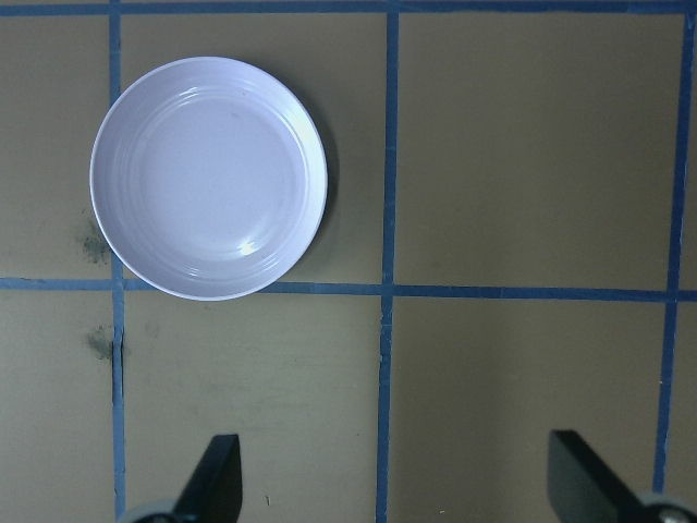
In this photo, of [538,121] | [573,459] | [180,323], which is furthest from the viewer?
[180,323]

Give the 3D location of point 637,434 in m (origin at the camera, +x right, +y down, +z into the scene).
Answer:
(0.242, 0.150, 0.429)

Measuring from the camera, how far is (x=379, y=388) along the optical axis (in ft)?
1.439

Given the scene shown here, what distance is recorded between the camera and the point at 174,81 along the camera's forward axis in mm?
413

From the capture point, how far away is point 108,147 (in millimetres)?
415

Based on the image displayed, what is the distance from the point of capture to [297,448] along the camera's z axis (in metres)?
0.446

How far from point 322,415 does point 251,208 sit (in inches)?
7.53

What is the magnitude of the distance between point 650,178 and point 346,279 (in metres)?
0.266

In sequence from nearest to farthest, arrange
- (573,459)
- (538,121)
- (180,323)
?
(573,459)
(538,121)
(180,323)

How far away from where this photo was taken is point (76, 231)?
1.455 feet

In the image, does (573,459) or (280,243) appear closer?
(573,459)

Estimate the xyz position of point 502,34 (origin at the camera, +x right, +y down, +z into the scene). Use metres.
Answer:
(0.122, -0.185, 0.414)

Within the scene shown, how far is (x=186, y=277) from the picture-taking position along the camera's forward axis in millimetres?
428

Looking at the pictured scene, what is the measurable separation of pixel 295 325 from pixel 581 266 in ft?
0.811

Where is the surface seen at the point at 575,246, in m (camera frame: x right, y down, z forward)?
(0.185, -0.010, 0.422)

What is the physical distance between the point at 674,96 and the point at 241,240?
37.9 centimetres

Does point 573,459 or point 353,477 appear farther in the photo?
point 353,477

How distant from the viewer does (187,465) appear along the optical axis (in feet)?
1.484

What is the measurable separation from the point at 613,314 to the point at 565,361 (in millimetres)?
56

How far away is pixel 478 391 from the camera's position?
0.434 m

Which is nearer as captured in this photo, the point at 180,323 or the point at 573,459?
the point at 573,459

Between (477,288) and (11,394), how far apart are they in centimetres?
43.0

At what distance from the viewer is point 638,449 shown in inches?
16.92
